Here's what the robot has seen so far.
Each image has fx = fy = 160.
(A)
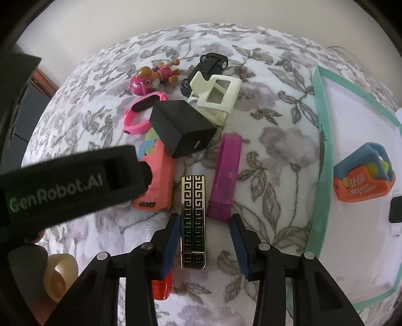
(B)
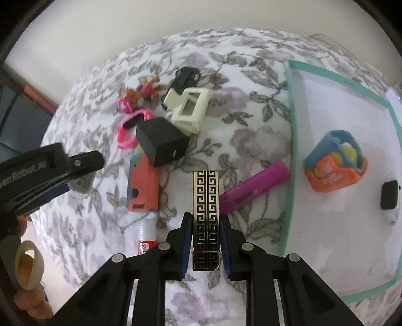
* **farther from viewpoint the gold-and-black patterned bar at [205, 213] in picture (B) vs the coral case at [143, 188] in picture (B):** coral case
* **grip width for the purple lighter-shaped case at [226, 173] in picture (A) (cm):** 2
